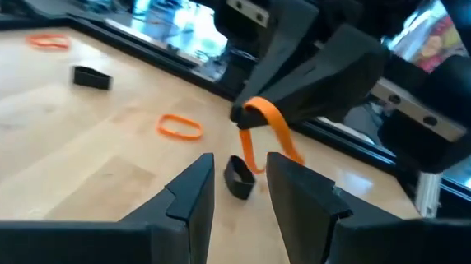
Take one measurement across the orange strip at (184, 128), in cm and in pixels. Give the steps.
True size ≈ 6.3 cm
Edges: (158, 122), (202, 133)
Apparent size = sqrt((202 - 158)^2 + (133 - 122)^2) = 45 px
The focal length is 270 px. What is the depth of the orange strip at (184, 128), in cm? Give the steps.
Depth = focal length * true size / apparent size = 270 * 6.3 / 45 = 37.8 cm
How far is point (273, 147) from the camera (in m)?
0.426
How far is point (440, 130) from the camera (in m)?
0.143
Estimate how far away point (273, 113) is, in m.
0.117
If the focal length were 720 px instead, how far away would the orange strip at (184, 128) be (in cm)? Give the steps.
Depth = focal length * true size / apparent size = 720 * 6.3 / 45 = 100.8 cm
